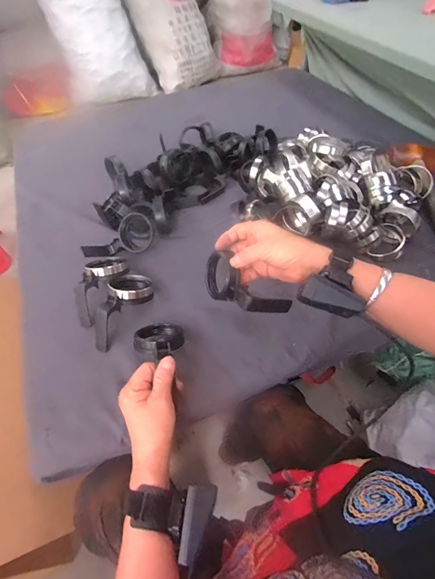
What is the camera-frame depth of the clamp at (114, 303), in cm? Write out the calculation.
Edges: (151, 281), (95, 347)
Real span across the line of sight ≈ 13.9 cm
Span in the image = √((151 - 95)² + (347 - 281)²) = 87 px
Focal length ≈ 310 px
Depth = focal length × real span / span in the image = 310 × 13.9 / 87 = 49.5 cm
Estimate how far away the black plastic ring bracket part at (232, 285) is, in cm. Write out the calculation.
Edges: (211, 253), (288, 311)
Real span across the line of sight ≈ 13.2 cm
Span in the image = √((288 - 211)² + (311 - 253)²) = 96 px
Depth = focal length × real span / span in the image = 310 × 13.2 / 96 = 42.6 cm
